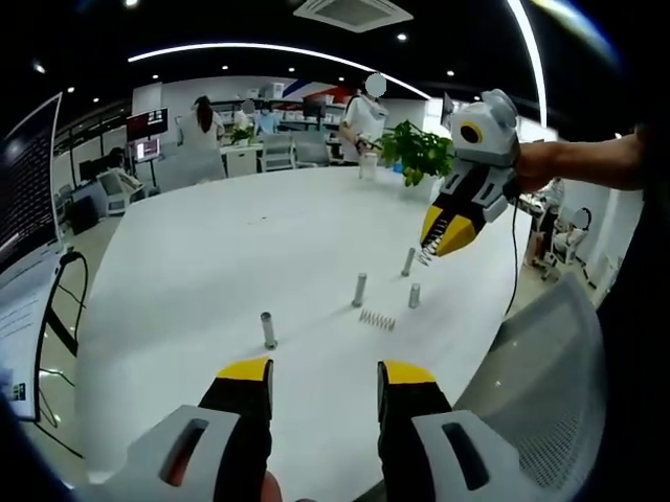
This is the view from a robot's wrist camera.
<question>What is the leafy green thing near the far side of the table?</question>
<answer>A potted plant</answer>
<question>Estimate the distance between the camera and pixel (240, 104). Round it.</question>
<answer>about 411 centimetres</answer>
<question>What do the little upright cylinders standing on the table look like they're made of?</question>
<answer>They appear to be made of metal.</answer>
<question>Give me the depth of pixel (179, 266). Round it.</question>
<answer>about 38 centimetres</answer>
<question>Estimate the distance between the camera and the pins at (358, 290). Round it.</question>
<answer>about 32 centimetres</answer>
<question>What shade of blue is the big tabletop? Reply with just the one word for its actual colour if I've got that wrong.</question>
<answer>White</answer>
